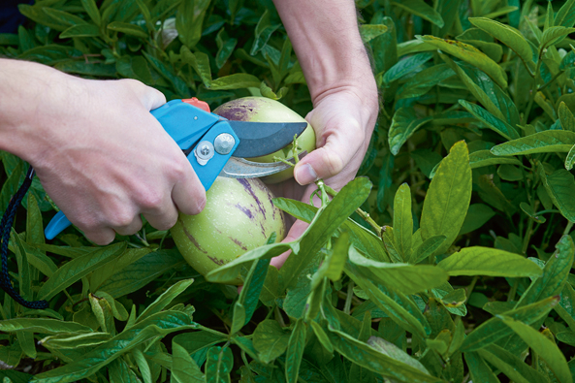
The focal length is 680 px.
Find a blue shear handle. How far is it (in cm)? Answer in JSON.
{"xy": [185, 137], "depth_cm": 48.6}
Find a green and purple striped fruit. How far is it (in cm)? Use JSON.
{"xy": [228, 224], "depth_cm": 50.7}
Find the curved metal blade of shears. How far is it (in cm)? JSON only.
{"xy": [254, 168], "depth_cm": 52.8}
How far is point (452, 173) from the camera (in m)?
0.403
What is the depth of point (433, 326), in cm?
40.2
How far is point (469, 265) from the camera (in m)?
0.390
